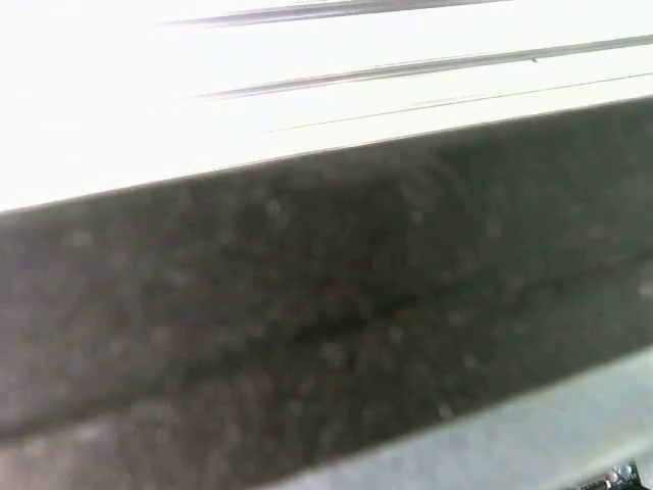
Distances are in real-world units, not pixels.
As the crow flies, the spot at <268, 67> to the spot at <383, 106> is 63mm.
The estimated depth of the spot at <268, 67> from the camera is 204mm.
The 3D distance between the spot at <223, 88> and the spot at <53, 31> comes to 80mm.
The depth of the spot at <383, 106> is 215mm.
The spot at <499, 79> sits 231mm from the camera.
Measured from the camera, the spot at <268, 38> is 205mm away.
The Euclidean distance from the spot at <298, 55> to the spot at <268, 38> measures 17mm.
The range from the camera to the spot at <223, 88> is 199mm.
